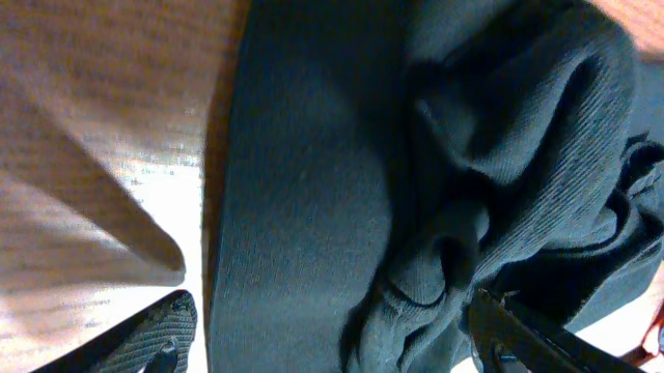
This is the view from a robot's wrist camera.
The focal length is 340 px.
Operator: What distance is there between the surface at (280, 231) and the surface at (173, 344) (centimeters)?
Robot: 4.0 cm
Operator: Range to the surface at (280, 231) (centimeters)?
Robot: 10.1 cm
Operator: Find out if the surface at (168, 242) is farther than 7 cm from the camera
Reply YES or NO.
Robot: YES
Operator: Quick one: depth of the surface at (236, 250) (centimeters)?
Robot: 9.9 cm
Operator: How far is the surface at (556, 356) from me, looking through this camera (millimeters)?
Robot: 60 mm
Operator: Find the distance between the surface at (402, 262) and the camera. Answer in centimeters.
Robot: 10.4 cm
